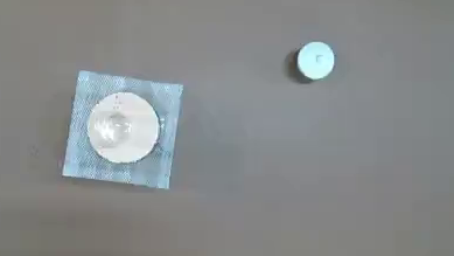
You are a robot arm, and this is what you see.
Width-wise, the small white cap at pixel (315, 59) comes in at 5.3cm.
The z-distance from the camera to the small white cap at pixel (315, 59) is 63.4cm.
